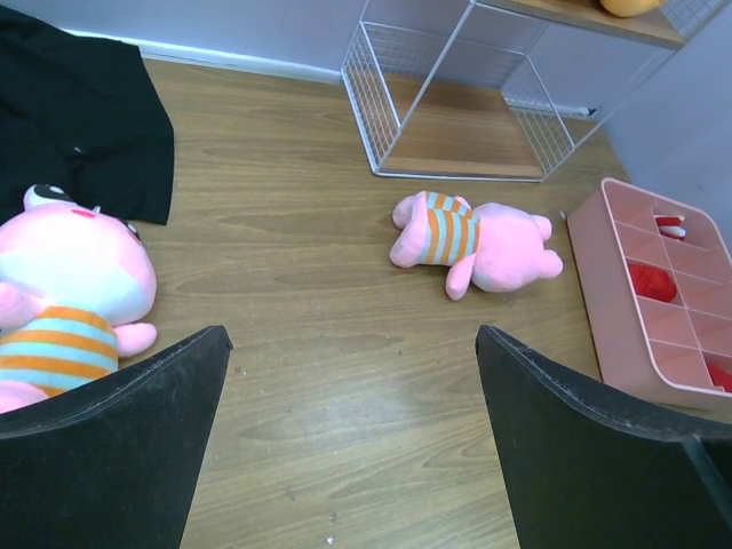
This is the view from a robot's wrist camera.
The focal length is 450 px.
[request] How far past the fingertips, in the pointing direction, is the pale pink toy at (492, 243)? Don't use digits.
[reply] Twenty-eight centimetres.
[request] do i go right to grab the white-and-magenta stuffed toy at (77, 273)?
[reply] No.
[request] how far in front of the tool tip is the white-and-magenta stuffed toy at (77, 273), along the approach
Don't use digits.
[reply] Thirteen centimetres.
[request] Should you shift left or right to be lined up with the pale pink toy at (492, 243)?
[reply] Right.
